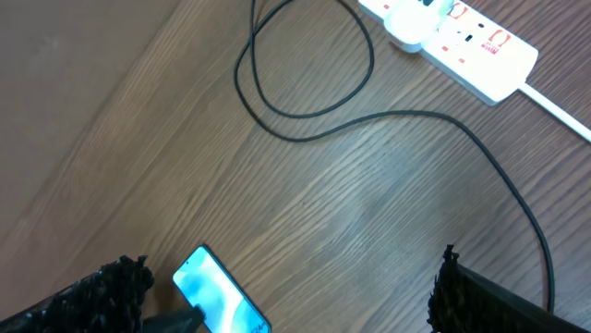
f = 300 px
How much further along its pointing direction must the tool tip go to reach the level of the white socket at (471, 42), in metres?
Approximately 0.278 metres.
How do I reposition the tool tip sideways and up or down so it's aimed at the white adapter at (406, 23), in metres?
0.121 metres to the right and 0.077 metres up.
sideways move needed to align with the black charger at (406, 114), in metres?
0.136 metres to the right, more or less.
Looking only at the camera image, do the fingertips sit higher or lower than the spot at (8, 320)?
The fingertips are higher in the camera image.
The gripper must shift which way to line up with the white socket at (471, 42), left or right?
Right, judging by the image.
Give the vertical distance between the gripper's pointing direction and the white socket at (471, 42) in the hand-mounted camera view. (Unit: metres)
That's 0.059 metres up, gripper frame.
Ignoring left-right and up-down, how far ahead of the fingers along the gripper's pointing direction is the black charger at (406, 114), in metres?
Approx. 0.285 metres.
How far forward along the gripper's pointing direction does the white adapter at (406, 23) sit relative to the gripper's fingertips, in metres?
The white adapter at (406, 23) is 0.285 metres ahead.
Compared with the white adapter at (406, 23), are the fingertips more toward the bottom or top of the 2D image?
The fingertips are nearer the bottom of the 2D image than the white adapter at (406, 23).
